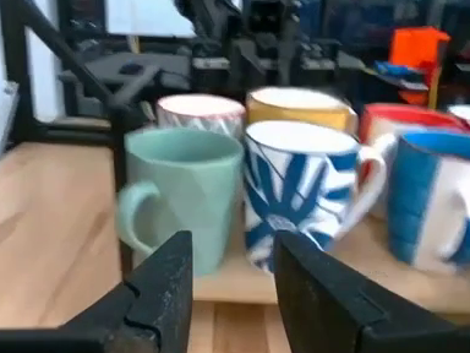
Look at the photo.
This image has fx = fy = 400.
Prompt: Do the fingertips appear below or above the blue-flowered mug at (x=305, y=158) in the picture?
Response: Below.

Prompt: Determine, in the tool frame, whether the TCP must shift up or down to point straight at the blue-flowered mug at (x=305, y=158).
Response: Down.

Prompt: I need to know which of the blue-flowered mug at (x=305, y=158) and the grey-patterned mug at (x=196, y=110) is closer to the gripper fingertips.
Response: The blue-flowered mug.

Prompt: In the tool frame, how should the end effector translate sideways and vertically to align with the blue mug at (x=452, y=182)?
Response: Right 0.169 m / down 0.045 m.

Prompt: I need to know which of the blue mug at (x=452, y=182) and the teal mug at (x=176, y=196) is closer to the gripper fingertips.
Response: The teal mug.

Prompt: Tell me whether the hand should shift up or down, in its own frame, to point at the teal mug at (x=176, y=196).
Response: Down.

